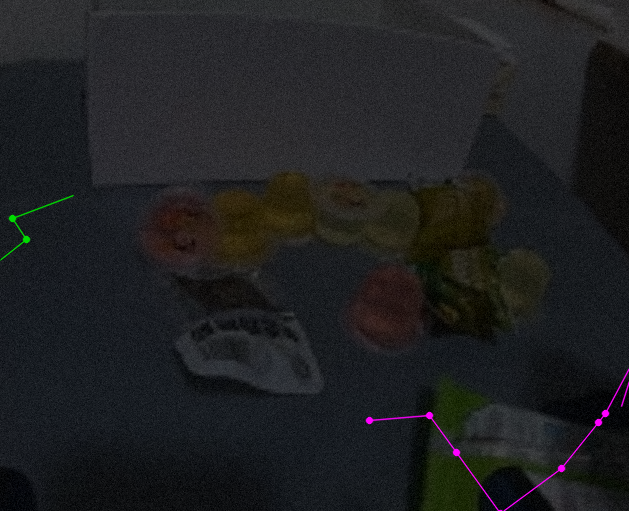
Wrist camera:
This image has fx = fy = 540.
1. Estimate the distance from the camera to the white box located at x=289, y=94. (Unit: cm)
~33.6 cm
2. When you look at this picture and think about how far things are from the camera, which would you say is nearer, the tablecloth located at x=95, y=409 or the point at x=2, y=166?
the tablecloth located at x=95, y=409
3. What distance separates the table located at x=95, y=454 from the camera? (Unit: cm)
~19.1 cm
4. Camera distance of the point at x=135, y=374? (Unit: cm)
~22.8 cm
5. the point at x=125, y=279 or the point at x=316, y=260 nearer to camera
the point at x=125, y=279
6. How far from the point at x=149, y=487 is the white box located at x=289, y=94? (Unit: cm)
~24.9 cm
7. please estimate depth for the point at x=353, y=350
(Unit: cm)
~26.6 cm
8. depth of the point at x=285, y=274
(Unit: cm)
~30.2 cm
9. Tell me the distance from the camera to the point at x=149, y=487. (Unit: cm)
~18.7 cm
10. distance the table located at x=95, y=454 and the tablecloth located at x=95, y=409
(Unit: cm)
~2.3 cm
